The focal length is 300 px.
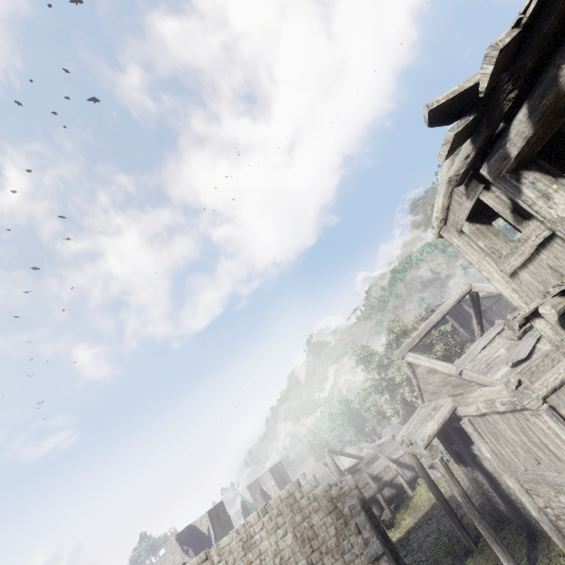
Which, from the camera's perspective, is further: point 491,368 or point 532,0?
point 491,368

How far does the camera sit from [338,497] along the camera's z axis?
1538 cm

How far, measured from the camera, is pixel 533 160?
4763mm

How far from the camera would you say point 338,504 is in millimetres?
15204

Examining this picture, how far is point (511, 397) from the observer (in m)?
8.97

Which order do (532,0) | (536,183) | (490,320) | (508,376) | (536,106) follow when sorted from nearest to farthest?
(532,0), (536,106), (536,183), (508,376), (490,320)

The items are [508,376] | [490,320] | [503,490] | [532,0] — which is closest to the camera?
[532,0]

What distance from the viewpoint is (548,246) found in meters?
5.04

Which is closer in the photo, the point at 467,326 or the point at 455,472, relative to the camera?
the point at 455,472

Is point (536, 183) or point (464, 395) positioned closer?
point (536, 183)

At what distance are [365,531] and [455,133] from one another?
1562 cm

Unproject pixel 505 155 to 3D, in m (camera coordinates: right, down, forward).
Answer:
(3.41, -1.93, 4.54)

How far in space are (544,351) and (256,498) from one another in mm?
64252

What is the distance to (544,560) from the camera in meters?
10.7

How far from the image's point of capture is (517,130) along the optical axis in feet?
13.8

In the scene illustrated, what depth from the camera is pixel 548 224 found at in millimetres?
4550

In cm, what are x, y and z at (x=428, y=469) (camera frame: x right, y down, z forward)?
(1205, 1542, 2463)

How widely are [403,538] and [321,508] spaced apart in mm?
9594

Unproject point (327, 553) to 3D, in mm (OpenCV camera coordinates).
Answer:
(2251, 13188, 14691)

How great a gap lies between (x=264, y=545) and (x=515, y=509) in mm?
11596

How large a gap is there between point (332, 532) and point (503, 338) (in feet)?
41.1

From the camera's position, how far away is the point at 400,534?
20977 mm

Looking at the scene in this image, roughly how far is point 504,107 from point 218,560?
20738mm
